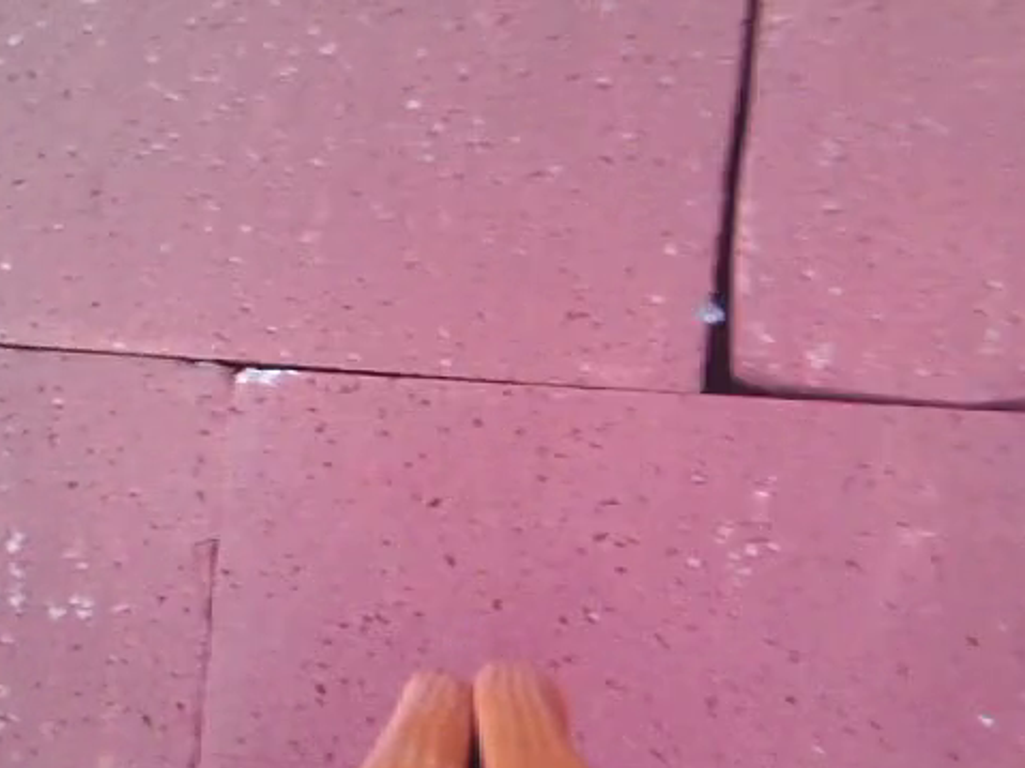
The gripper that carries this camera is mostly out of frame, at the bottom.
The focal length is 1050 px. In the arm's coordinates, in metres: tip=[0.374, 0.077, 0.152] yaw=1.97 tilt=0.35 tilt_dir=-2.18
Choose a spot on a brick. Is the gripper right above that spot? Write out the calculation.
Brick: pixel (7, 508)
Where the gripper would land: (570, 577)
Offset right in the picture ≈ -0.137 m
Offset up in the picture ≈ 0.010 m
Picture right, in the arm's axes = (cos(yaw), sin(yaw)) = (cos(1.97), sin(1.97)) = (-0.389, 0.921)
Picture up, in the arm's axes = (-sin(yaw), cos(yaw)) = (-0.921, -0.389)
Move = offset right * picture right + offset up * picture up = -0.137 * (-0.389, 0.921) + 0.010 * (-0.921, -0.389) = (0.044, -0.130) m
Goal = tip + move = (0.374, 0.077) + (0.044, -0.130) = (0.418, -0.053) m
Distance to move = sqrt(0.044^2 + (-0.130)^2) = 0.137 m
Lined up (within 0.02 m)? 0.137 >= 0.02, so no
